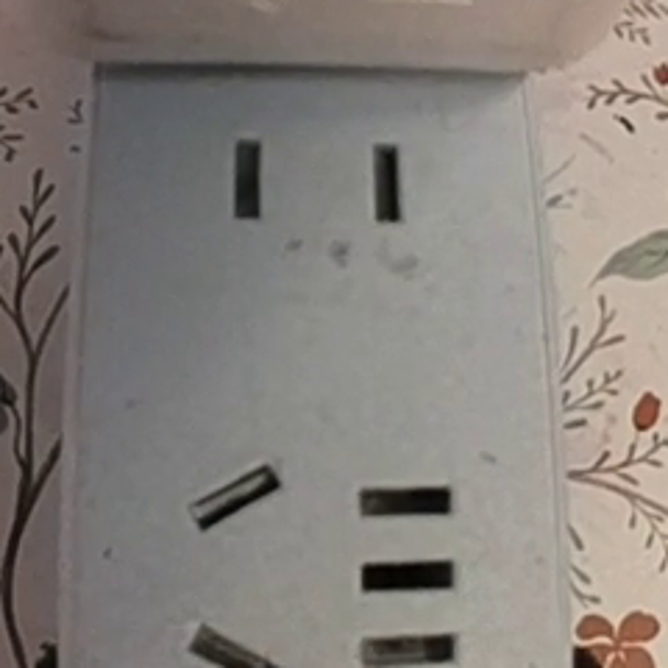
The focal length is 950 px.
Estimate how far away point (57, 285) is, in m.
0.18
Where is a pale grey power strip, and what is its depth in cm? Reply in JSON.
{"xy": [318, 624], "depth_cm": 7.1}
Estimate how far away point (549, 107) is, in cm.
21.2
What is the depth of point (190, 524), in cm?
7.3
